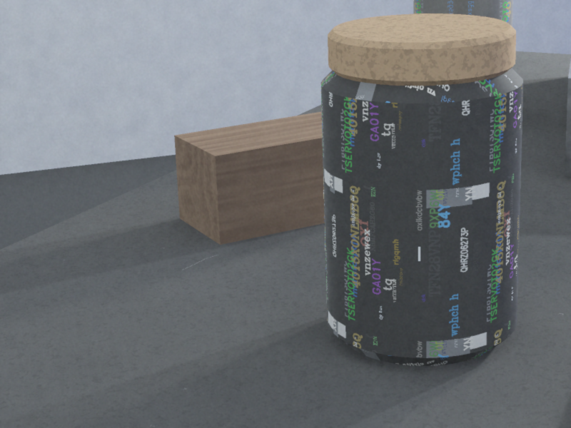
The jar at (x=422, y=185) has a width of 7 cm.
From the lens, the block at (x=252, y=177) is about 58 cm away.
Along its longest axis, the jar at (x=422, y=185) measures 13 cm.
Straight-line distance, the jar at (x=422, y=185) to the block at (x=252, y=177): 18 cm.
